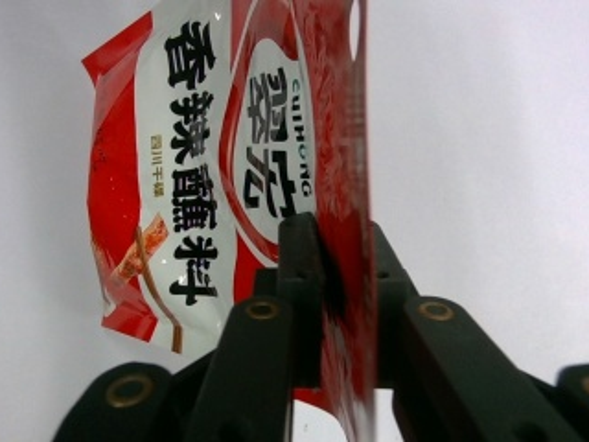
### Range to pixel (446, 28)? I need it in mm. No need to be exact.
about 277 millimeters

### Pixel (23, 196) or pixel (470, 131): which one is nearer the camera?
pixel (23, 196)

### What's the z-distance of pixel (518, 61) from the camera? I need it in mm. No need to be exact.
about 286 millimeters

